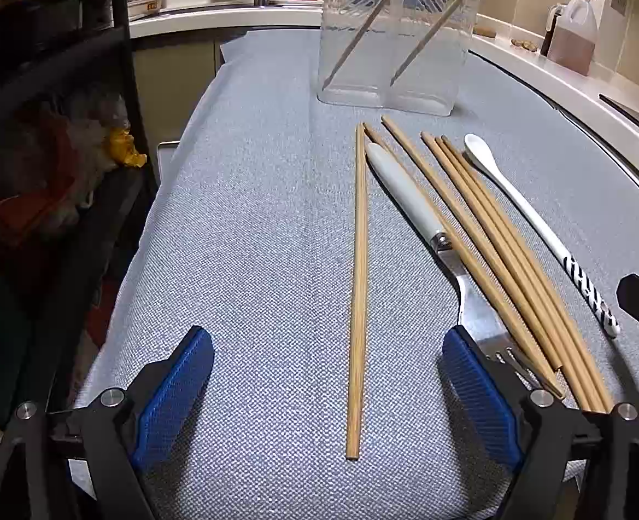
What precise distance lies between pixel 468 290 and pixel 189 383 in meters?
0.124

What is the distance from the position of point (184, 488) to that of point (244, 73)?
0.414m

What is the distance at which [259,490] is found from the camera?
8.5 cm

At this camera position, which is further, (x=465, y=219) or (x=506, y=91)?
(x=506, y=91)

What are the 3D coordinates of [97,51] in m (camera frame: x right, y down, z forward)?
(-0.446, -0.400, 0.459)

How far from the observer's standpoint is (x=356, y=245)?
16.4cm

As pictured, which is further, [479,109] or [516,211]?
[479,109]

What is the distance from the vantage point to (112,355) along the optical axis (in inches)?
4.60

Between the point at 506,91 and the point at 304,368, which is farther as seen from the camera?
the point at 506,91

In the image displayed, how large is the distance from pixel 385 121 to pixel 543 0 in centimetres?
94.6

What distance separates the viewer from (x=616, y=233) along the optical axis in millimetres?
192

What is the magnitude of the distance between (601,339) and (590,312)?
0.018 meters

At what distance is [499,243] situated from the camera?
17.0cm

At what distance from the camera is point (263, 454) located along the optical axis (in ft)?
0.310

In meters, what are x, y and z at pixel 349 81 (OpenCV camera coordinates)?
(0.028, -0.168, 0.286)

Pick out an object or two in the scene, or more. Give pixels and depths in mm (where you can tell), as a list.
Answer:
- clear two-compartment holder [397,30]
- white-handled fork [416,206]: 178 mm
- striped handle [542,222]: 186 mm

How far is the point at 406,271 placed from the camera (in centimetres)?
15.6

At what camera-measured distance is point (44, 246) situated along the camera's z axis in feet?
1.661
